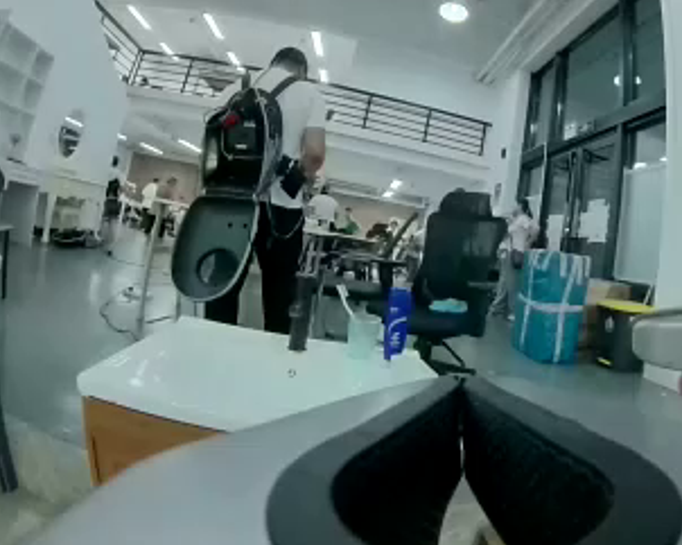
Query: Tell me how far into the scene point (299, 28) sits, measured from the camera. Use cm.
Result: 561 cm.
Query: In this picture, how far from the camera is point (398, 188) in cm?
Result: 643 cm.
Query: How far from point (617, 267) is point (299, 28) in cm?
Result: 658 cm.
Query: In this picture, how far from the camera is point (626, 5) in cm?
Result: 235 cm.
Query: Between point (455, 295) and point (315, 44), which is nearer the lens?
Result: Point (455, 295).
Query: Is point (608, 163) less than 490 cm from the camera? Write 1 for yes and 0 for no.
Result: 1
